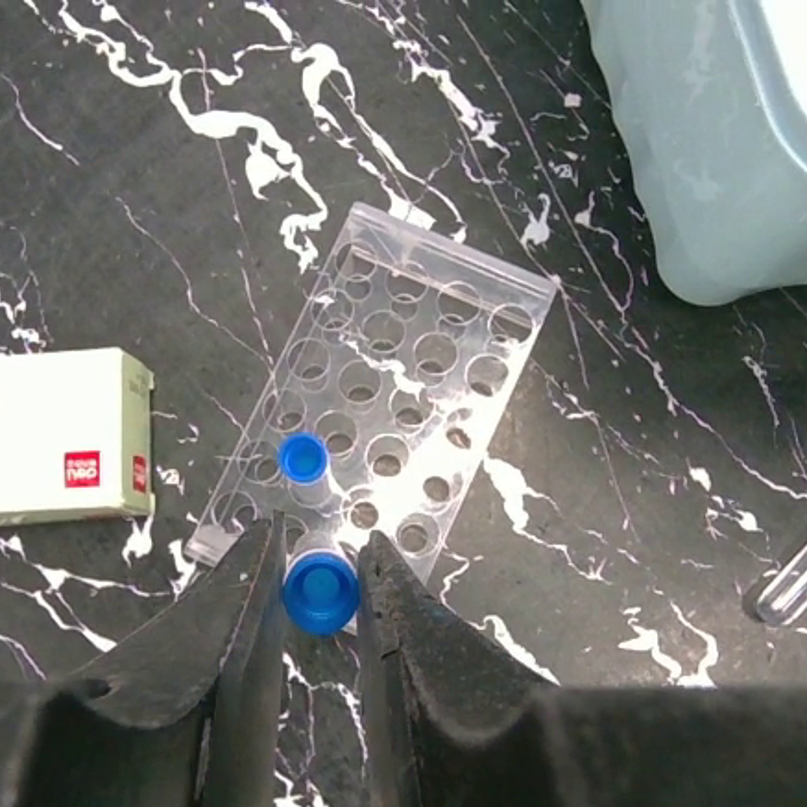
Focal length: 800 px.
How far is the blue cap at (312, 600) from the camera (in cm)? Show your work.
Actual size ≈ 1.3 cm
Edges: (293, 620), (348, 565)
Size in pixels = √((348 − 293)² + (620 − 565)²) = 78 px
Distance from the camera = focal length × actual size ÷ size in pixels = 800 × 1.3 ÷ 78 = 13.3 cm
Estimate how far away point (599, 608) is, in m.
0.281
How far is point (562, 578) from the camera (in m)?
0.283
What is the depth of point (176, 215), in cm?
31.3
